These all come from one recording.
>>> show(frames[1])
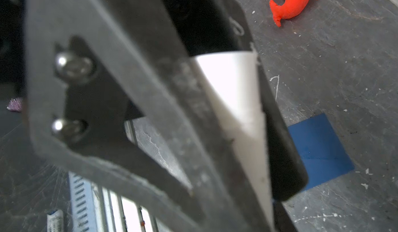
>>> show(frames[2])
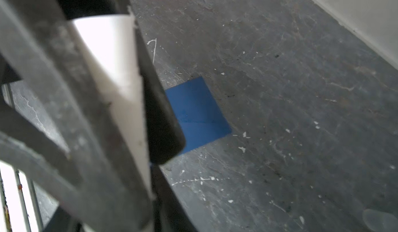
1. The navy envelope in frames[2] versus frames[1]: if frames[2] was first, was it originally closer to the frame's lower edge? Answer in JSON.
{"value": "no"}
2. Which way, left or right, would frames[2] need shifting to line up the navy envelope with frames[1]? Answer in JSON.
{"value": "right"}
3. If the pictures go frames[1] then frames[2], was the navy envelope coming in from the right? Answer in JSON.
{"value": "yes"}
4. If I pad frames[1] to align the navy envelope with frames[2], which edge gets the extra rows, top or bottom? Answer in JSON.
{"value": "bottom"}
